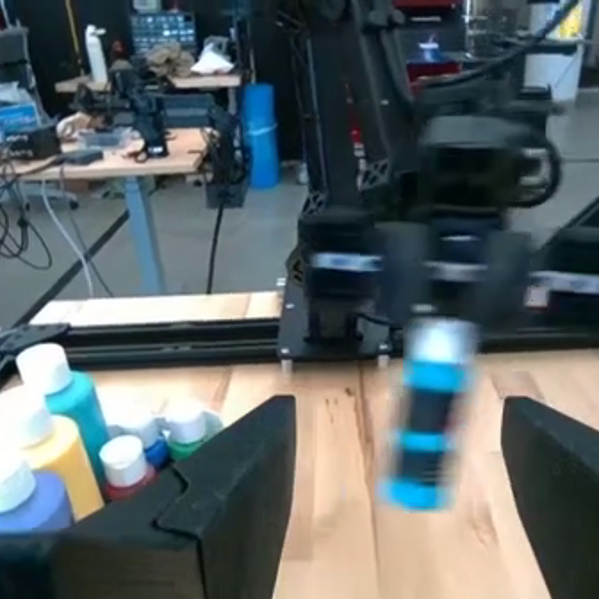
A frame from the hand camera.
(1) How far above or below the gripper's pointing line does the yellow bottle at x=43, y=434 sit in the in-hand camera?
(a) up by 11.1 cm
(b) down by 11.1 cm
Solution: (b)
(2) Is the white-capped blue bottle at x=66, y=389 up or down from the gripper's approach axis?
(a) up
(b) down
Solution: (b)
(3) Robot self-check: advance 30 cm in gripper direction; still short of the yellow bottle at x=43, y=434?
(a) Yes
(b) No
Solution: (b)
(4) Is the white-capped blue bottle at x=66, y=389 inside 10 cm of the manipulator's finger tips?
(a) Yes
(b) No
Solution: (b)
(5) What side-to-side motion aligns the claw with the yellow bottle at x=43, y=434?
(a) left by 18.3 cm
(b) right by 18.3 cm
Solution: (a)
